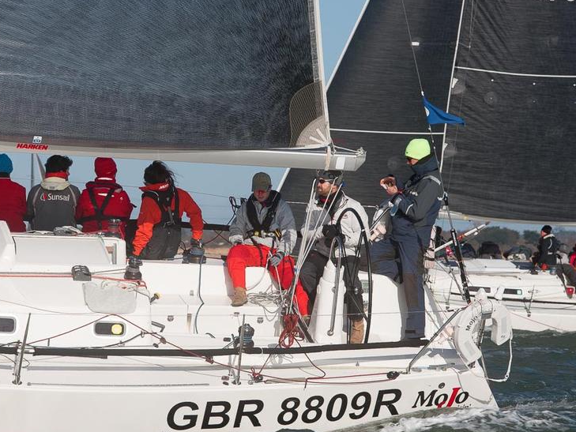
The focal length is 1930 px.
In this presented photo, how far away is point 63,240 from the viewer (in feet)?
45.8

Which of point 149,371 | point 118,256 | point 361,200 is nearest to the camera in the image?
point 149,371

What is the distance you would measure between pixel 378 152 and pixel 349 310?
18.2 m

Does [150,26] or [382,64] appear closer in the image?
[150,26]

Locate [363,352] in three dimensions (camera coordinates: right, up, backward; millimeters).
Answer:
(487, -886, -12525)

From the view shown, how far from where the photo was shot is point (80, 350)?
1112cm

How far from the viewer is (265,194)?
15217 millimetres

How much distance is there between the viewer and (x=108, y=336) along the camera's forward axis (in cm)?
1181

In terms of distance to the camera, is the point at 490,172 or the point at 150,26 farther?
the point at 490,172

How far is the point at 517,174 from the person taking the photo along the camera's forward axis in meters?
32.4

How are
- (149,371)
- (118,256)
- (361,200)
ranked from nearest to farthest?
(149,371) < (118,256) < (361,200)

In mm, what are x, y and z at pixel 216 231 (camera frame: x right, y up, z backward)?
(-634, -134, -17180)

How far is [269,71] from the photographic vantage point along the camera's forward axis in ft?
44.5

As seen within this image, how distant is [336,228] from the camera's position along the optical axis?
1372cm

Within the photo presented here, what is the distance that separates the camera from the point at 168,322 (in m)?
12.6

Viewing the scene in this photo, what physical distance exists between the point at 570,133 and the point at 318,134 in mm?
19391

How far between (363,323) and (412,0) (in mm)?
19877

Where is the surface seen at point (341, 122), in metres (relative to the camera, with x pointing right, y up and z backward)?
(0.88, 1.53, -31.71)

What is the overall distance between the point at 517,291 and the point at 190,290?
13705 mm

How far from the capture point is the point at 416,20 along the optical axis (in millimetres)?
32648

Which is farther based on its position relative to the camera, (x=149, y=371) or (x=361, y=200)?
(x=361, y=200)

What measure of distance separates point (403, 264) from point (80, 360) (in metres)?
3.08

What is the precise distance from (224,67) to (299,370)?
2.41m
